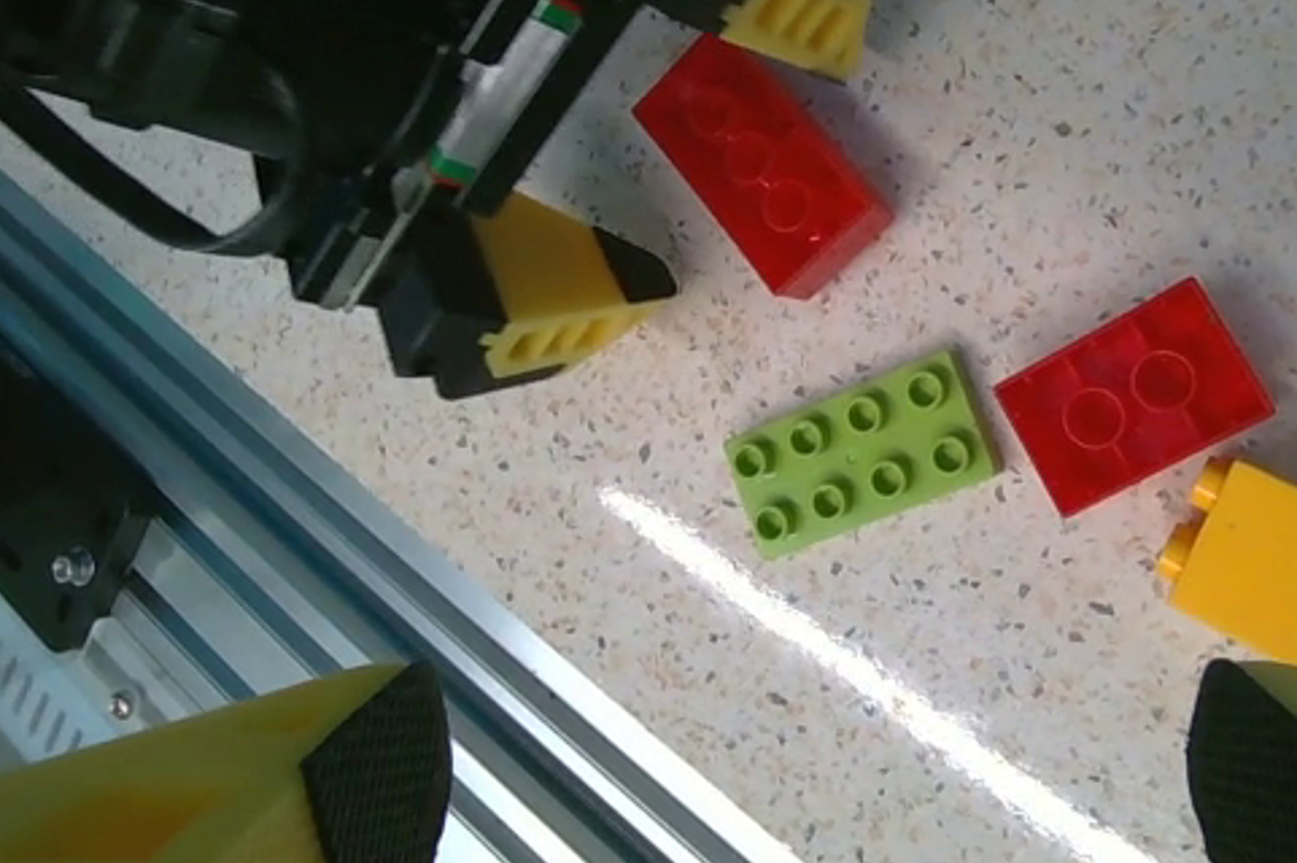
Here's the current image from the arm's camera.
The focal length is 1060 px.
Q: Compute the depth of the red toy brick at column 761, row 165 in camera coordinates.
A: 254 millimetres.
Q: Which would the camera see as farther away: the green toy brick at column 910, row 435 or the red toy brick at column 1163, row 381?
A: The green toy brick.
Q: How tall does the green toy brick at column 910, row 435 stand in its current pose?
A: 15 millimetres.
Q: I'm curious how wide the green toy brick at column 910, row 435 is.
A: 30 millimetres.
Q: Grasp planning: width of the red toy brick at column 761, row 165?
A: 33 millimetres.
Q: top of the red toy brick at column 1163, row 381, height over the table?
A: 23 millimetres.
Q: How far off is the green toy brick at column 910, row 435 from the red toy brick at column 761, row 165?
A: 73 millimetres.
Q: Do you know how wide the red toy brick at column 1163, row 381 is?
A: 31 millimetres.
